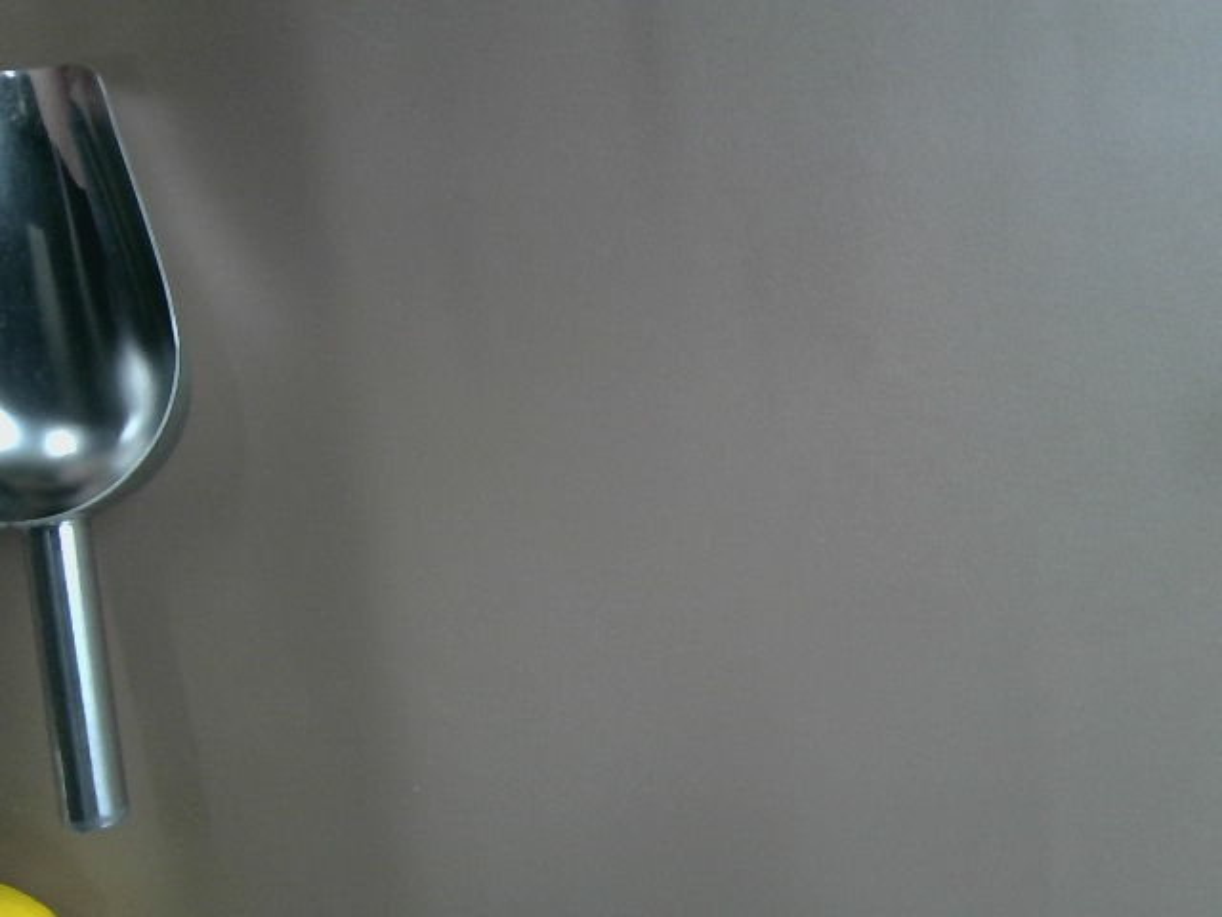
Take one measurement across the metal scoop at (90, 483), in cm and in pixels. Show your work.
True size ≈ 24.1 cm
Endpoints: (90, 73), (90, 830)
Size in pixels = 830 - 73 = 757 px
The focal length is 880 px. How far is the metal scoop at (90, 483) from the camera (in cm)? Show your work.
Depth = focal length × true size / size in pixels = 880 × 24.1 / 757 = 28.0 cm
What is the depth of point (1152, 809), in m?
0.355
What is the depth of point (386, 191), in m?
0.304
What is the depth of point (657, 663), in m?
0.334
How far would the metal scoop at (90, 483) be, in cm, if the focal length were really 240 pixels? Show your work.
Depth = focal length × true size / size in pixels = 240 × 24.1 / 757 = 7.6 cm
